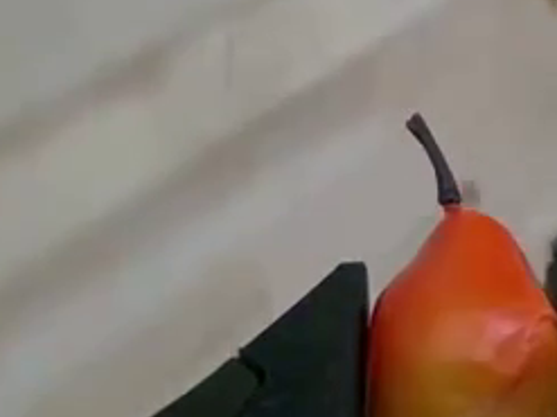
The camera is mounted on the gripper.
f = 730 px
Prompt: Taking depth into account, what's the distance between pixel x=422, y=165 and the small orange-red pear at x=465, y=355, in centimeters? Round it. Spell it out.
Response: Thirty centimetres.

Prompt: is pixel x=395, y=174 nearer to camera compared to the small orange-red pear at x=465, y=355
Response: No.

Prompt: How far is pixel x=75, y=176 from me, looking through this camera, in centimeters? Round it. Spell it out.
Response: Twenty-nine centimetres.

